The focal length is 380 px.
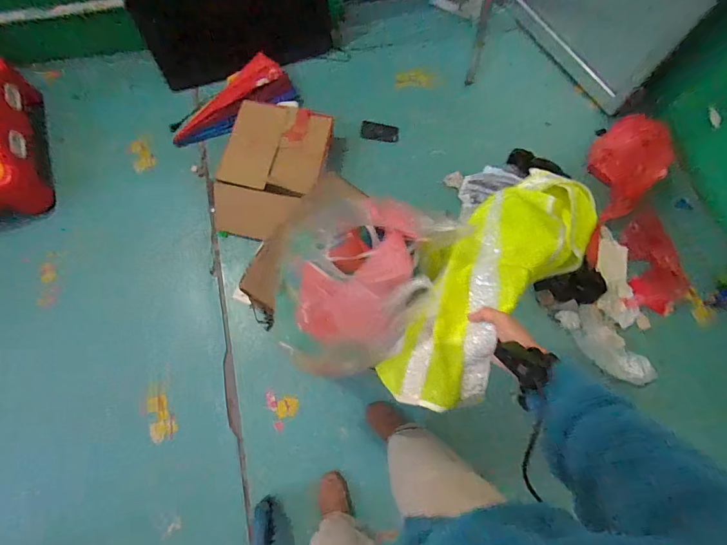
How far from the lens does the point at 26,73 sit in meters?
1.270

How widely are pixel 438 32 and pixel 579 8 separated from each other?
1.763ft

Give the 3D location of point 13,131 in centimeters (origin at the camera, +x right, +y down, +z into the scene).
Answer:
(-110.5, -44.7, 120.8)

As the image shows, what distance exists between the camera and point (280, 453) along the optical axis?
120.9 centimetres

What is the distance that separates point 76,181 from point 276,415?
1125 mm

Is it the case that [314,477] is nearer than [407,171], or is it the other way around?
[314,477]

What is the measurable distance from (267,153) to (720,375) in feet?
5.625

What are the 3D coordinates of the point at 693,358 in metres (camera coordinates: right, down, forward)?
(1.140, 0.298, 1.322)

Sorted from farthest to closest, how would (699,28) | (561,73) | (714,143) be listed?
(561,73), (714,143), (699,28)

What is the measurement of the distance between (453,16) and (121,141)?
4.631 ft

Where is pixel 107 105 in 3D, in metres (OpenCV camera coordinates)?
(-0.932, -0.606, 1.391)

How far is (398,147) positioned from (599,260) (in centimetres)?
88.3

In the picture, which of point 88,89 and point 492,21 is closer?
point 88,89

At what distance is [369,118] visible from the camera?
1.539 metres

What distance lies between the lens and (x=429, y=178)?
1.633m

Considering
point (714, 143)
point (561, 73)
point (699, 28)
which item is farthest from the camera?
point (561, 73)

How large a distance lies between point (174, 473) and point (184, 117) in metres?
1.261

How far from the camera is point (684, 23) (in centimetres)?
120.7

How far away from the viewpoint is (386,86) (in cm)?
152.6

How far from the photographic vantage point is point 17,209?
49.58 inches

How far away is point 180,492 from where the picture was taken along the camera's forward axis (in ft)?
3.994

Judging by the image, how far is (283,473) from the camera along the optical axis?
1.187m

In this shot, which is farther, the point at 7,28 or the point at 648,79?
the point at 648,79
